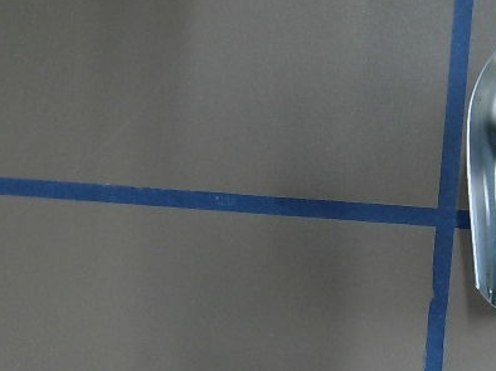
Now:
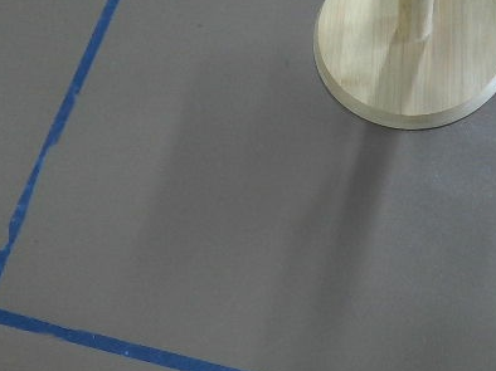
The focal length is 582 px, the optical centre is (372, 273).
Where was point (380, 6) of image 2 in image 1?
out of view
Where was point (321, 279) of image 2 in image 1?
[143, 57]
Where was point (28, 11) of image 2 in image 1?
out of view
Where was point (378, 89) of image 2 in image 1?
out of view
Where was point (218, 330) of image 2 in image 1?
[34, 140]
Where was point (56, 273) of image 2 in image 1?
out of view
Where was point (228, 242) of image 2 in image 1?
[21, 30]
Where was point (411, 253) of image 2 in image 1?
[246, 4]
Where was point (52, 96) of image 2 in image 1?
out of view
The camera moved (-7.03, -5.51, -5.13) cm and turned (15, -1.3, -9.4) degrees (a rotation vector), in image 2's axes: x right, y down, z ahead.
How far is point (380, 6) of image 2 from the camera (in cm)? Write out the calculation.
Match in image 1: out of view, so can't triangulate
Estimated depth ≈ 44.2 cm
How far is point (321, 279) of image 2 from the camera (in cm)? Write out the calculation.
Match in image 1: (143, 57)
Lens distortion: small
With the camera's turn undone = (143, 57) rotated by (-15, 1.3, 9.4) degrees = (196, 189)
Disparity in x = 196 − 321 = -125 px
Pixels from centre = 196 − 372 = -176 px
Depth = (focal length × move right − pixels from centre × move ahead) / disparity = (582 × (-7.03) − (-176) × (-5.13)) / (-125) = (-4091.46 − 902.88) / (-125) = -4994.34 / (-125) = 40.0 cm
